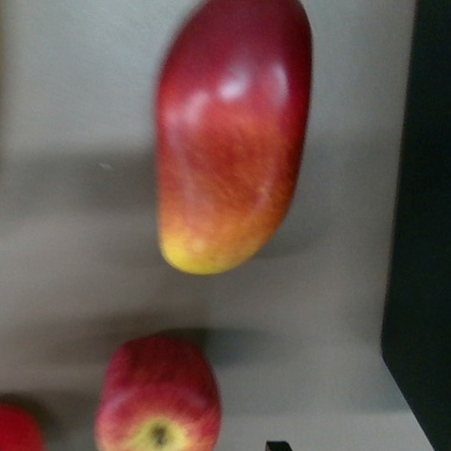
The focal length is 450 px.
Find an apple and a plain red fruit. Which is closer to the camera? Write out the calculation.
Apple: at (158, 408), depth ≈ 21.6 cm
Plain red fruit: at (21, 450), depth ≈ 25.6 cm
Depths: 21.6 < 25.6
Closer: apple
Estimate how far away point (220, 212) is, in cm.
18.2
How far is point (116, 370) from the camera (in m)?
0.232
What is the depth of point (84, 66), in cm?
20.8
